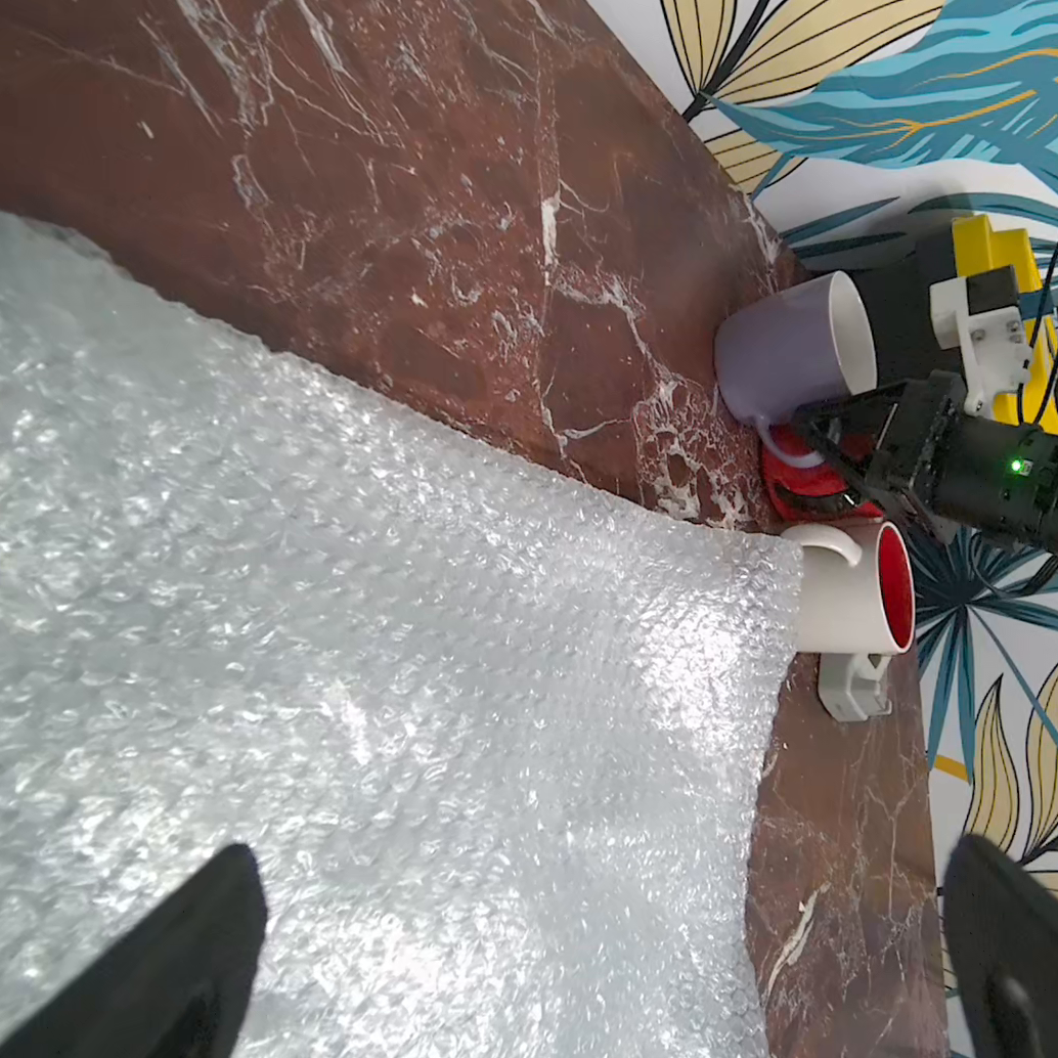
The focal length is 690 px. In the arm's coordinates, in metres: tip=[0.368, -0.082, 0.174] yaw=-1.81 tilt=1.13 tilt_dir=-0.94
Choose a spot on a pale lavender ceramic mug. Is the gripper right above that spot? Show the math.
Pale lavender ceramic mug: at (787, 349)
Going straight down, the gripper lands at: (161, 788)
Gap right in the image ≈ 0.313 m
Gap up in the image ≈ 0.223 m
Image right, in the arm's axes = (cos(yaw), sin(yaw)) = (cos(-1.81), sin(-1.81)) = (-0.237, -0.972)
Image up, in the arm's axes = (-sin(yaw), cos(yaw)) = (0.972, -0.237)
Move = gap right × image right + gap up × image up = 0.313 × (-0.237, -0.972) + 0.223 × (0.972, -0.237) = (0.143, -0.357) m
Target = tip + move = (0.368, -0.082) + (0.143, -0.357) = (0.511, -0.439) m
Length of the move = √(0.143² + (-0.357)²) = 0.385 m
Lined up (within 0.02 m)? 0.385 ≥ 0.02, so no
